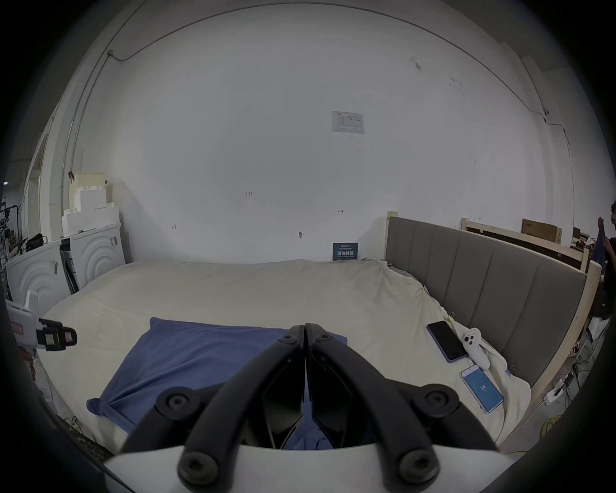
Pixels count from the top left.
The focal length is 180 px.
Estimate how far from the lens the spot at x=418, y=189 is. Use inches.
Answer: The spot at x=418, y=189 is at a depth of 46 in.
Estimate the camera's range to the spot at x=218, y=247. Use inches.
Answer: In this image, the depth of the spot at x=218, y=247 is roughly 47 in.
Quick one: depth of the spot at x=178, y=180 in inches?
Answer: The range from the camera to the spot at x=178, y=180 is 42 in.
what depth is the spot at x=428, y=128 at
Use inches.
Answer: As far as I can tell, the spot at x=428, y=128 is 41 in from the camera.
